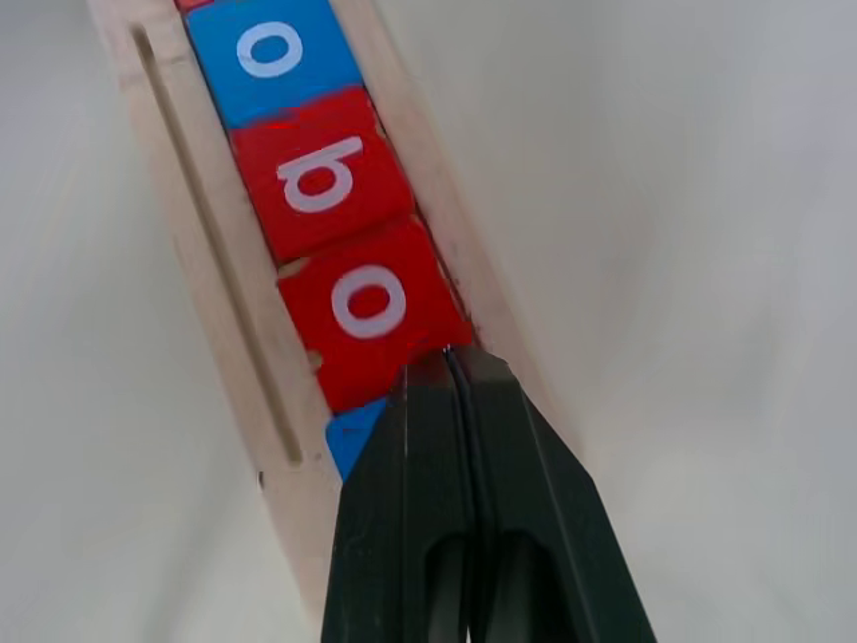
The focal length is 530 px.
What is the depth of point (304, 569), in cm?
9.5
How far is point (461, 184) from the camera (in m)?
0.118
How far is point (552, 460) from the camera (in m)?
0.066
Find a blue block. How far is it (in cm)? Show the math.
Location: (272, 54)
Edges: (205, 73), (337, 26)
Span in pixels = √((337 - 205)² + (73 - 26)²) = 140 px
Real span ≈ 3.0 cm
Depth = focal length × real span / span in pixels = 530 × 3.0 / 140 = 11.4 cm
